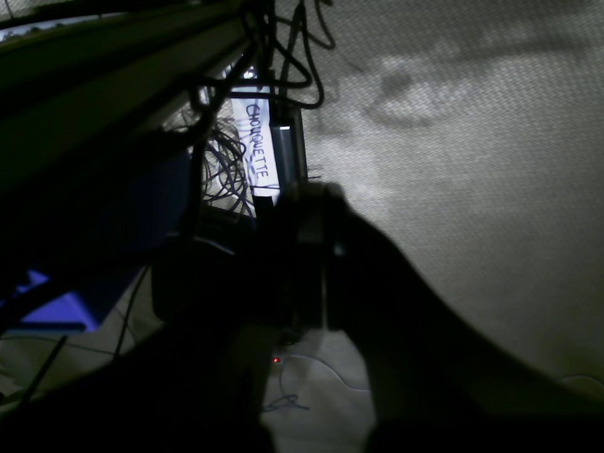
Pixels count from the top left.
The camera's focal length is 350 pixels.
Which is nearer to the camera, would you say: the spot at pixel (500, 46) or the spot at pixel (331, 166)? spot at pixel (500, 46)
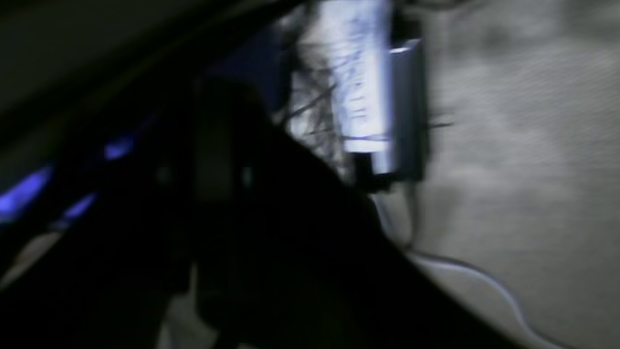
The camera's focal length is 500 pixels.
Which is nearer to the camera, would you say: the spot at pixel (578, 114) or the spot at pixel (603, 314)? spot at pixel (578, 114)
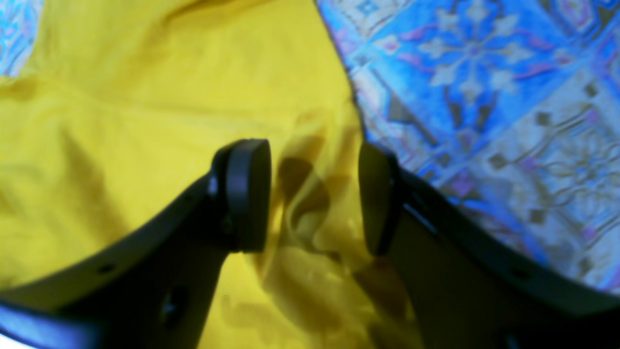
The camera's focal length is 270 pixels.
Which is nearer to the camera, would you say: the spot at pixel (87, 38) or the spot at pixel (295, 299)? spot at pixel (295, 299)
